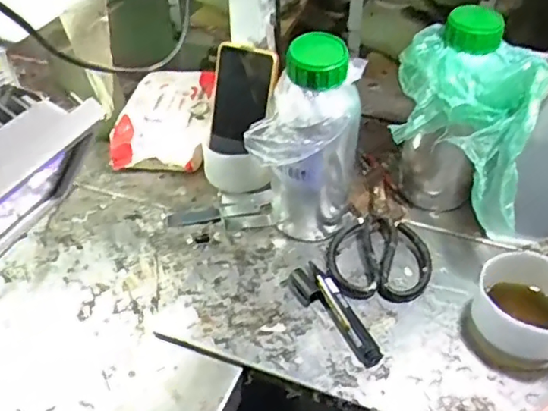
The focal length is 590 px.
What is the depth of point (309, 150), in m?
0.529
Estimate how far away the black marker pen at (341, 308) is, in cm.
56.2
